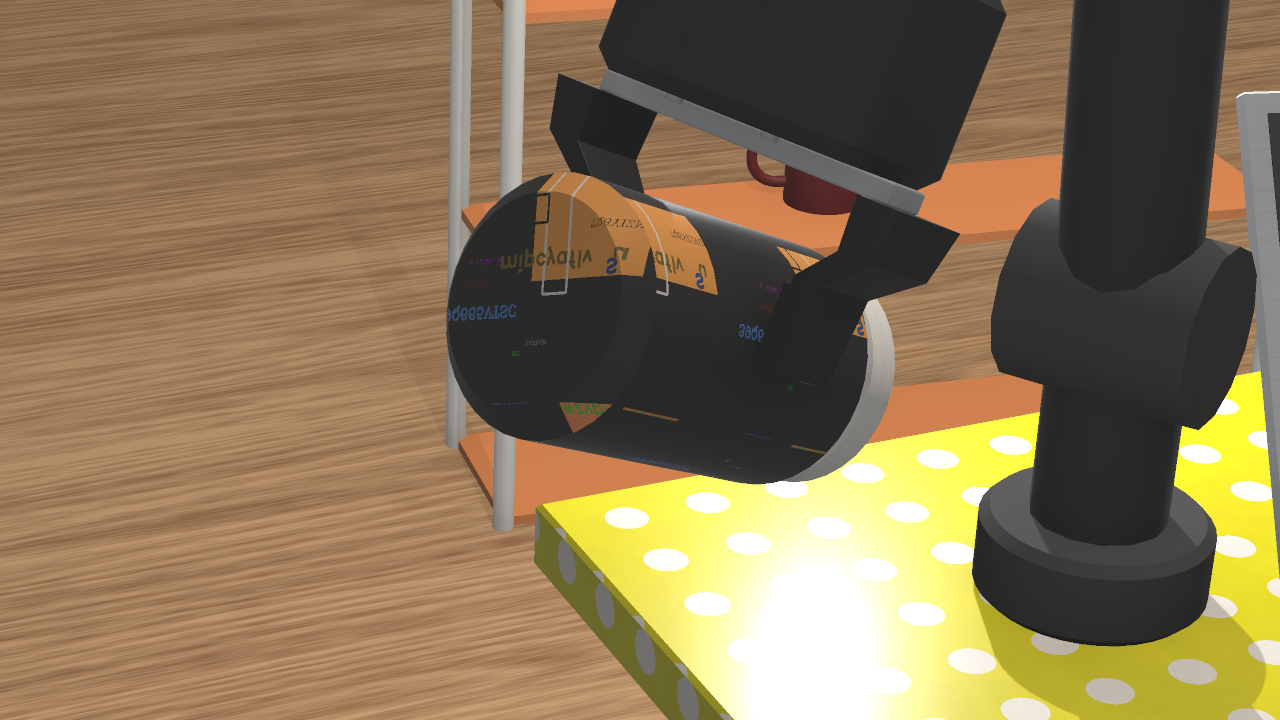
Q1. how much further is the surface at (191, 117) than the jar @ (649, 337) from the cam
[m] Format: JSON
A1. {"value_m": 2.59}

Q2. When you look at this photo, can you tell me which of the two, the surface at (1111, 19) or the surface at (454, 395), is positioned farther away from the camera that took it? Format: JSON
A2. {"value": "surface at (454, 395)"}

Q3. The surface at (999, 550) or the surface at (1034, 196): which one is farther away from the camera? Format: JSON
A3. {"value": "surface at (1034, 196)"}

Q4. How far off is the surface at (1097, 453) from whoever took this picture? [m] Format: JSON
A4. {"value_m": 1.00}

Q5. How far does the surface at (191, 117) sit from the jar @ (649, 337)? [m] Format: JSON
A5. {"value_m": 2.67}

Q6. What's the camera depth reading for the surface at (197, 605)? [m] Format: JSON
A6. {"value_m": 2.21}

